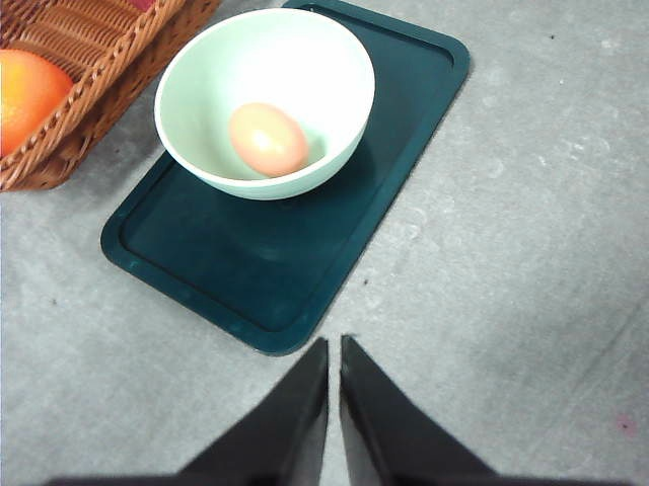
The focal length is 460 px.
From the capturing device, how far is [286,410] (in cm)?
8.5

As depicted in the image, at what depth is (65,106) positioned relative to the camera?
0.287 meters

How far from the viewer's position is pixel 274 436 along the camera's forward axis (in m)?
0.076

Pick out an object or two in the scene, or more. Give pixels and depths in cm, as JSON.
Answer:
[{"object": "egg", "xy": [267, 139], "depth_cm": 29.0}, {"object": "worktop", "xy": [527, 253], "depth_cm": 28.6}, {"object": "green bowl", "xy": [265, 100], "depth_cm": 33.3}, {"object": "tray", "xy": [275, 274], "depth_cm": 29.3}]

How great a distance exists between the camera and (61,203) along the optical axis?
0.335 metres

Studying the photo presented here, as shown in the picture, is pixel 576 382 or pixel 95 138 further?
pixel 95 138

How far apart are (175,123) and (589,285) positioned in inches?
10.64

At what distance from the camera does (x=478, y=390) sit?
258 millimetres

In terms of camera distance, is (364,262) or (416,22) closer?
(364,262)

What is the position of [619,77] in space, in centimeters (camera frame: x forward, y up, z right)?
(32.9, 11.8, 20.5)

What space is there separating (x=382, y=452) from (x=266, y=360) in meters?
0.213

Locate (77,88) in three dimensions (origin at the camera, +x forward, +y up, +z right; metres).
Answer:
(0.290, 0.096, -0.161)

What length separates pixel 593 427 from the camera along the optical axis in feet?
0.805

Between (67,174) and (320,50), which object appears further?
(67,174)

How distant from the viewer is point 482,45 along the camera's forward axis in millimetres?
354

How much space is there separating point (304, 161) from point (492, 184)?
0.126m

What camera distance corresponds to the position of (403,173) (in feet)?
1.014

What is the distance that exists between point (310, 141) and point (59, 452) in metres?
0.247
